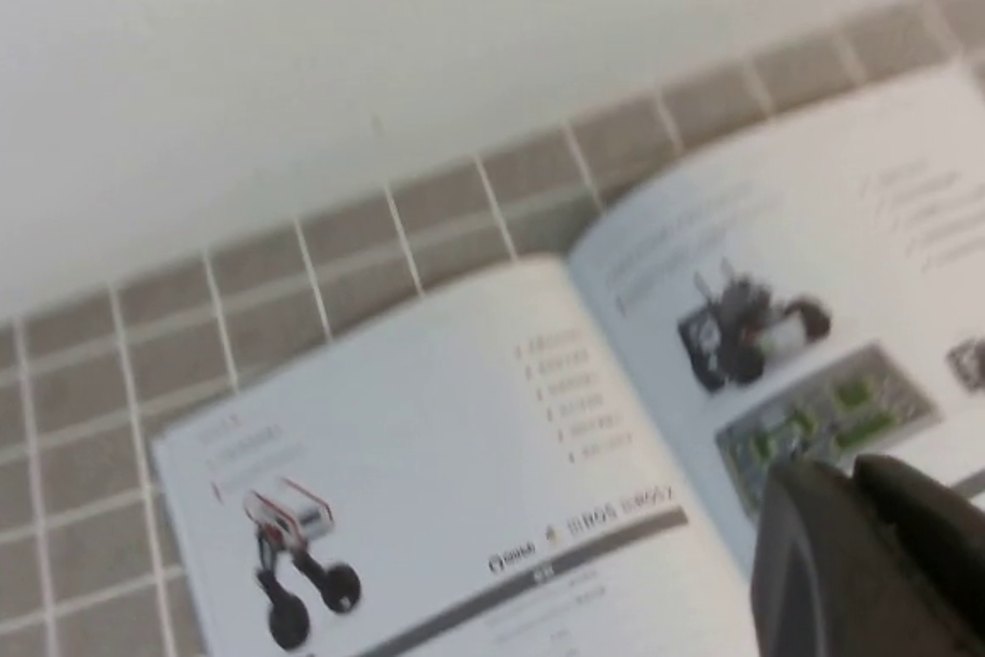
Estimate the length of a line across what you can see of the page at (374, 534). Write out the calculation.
Real size ≈ 22.3 cm
Edge pixels: (190, 584), (664, 457)
Apparent size = √((664 - 190)² + (584 - 457)²) = 491 px
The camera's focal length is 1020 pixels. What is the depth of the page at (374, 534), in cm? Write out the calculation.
Distance from the camera = focal length · real size / apparent size = 1020 · 22.3 / 491 = 46.3 cm
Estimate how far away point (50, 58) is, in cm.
41.3
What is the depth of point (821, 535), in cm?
9.1
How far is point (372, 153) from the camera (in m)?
0.531
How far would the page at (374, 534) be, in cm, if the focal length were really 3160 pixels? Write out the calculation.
Distance from the camera = focal length · real size / apparent size = 3160 · 22.3 / 491 = 143.5 cm
